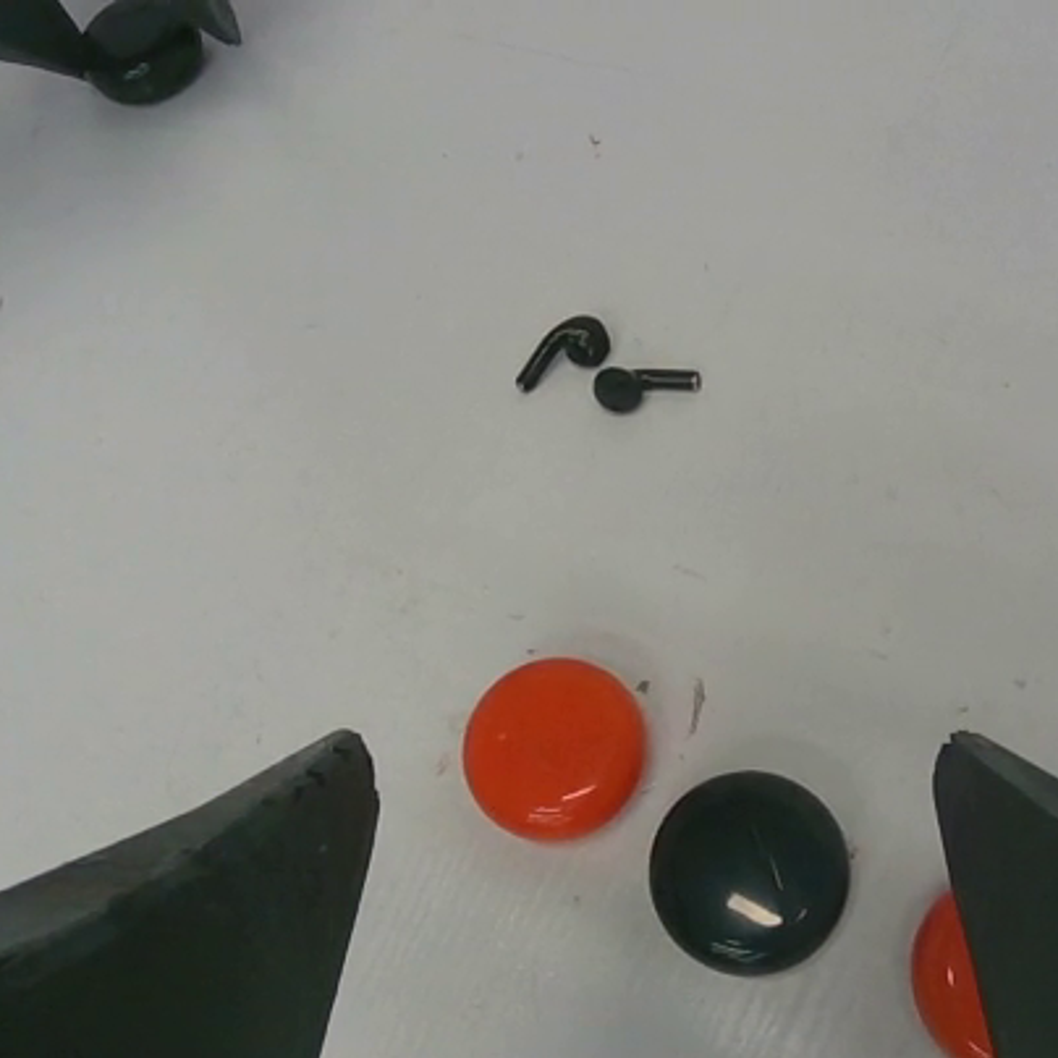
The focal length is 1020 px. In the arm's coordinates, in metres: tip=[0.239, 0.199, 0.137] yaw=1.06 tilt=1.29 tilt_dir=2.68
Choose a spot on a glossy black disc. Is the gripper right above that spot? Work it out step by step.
Glossy black disc: at (752, 870)
Spot straight below the gripper: (738, 876)
Offset right in the image ≈ 0.003 m
Offset up in the image ≈ 0.001 m
Image right, in the arm's axes = (cos(yaw), sin(yaw)) = (cos(1.06), sin(1.06)) = (0.489, 0.872)
Image up, in the arm's axes = (-sin(yaw), cos(yaw)) = (-0.872, 0.489)
Move = offset right · image right + offset up · image up = 0.003 · (0.489, 0.872) + 0.001 · (-0.872, 0.489) = (0.001, 0.003) m
Target = tip + move = (0.239, 0.199) + (0.001, 0.003) = (0.240, 0.202) m
Distance to move = √(0.001² + 0.003²) = 0.003 m
Lined up (within 0.02 m)? 0.003 < 0.02, so yes
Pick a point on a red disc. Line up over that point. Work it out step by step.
Red disc: at (556, 747)
Spot straight below the gripper: (738, 876)
Offset right in the image ≈ -0.046 m
Offset up in the image ≈ 0.033 m
Image right, in the arm's axes = (cos(yaw), sin(yaw)) = (cos(1.06), sin(1.06)) = (0.489, 0.872)
Image up, in the arm's axes = (-sin(yaw), cos(yaw)) = (-0.872, 0.489)
Move = offset right · image right + offset up · image up = -0.046 · (0.489, 0.872) + 0.033 · (-0.872, 0.489) = (-0.051, -0.024) m
Target = tip + move = (0.239, 0.199) + (-0.051, -0.024) = (0.188, 0.175) m
Distance to move = √((-0.051)² + (-0.024)²) = 0.056 m
Lined up to begin with (within 0.02 m)? 0.056 ≥ 0.02, so no
